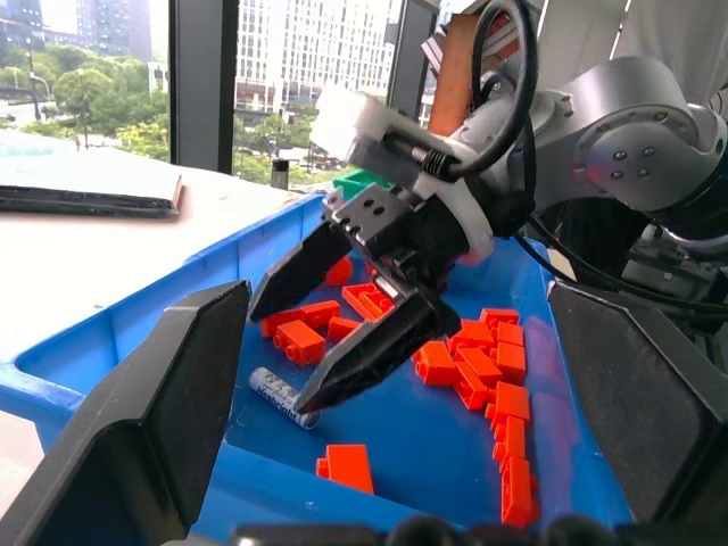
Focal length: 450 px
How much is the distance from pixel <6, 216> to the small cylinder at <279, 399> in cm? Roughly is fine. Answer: 42cm
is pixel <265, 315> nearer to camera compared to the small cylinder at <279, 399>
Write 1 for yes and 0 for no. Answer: 0
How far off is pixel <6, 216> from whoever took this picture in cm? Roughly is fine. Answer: 46cm
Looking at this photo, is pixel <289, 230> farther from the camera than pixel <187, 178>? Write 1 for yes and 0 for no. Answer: 0
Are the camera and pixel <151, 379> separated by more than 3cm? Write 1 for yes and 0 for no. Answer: 1
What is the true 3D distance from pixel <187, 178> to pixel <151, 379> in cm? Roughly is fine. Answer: 72cm
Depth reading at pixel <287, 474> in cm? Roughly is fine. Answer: 14cm
